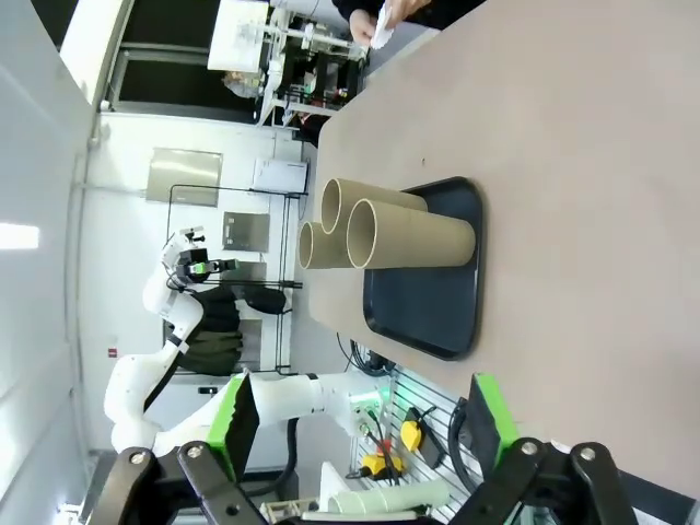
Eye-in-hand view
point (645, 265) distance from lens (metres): 0.29
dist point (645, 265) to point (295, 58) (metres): 3.40
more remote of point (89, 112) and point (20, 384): point (89, 112)
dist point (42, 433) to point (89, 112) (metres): 3.06
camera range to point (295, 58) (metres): 3.04
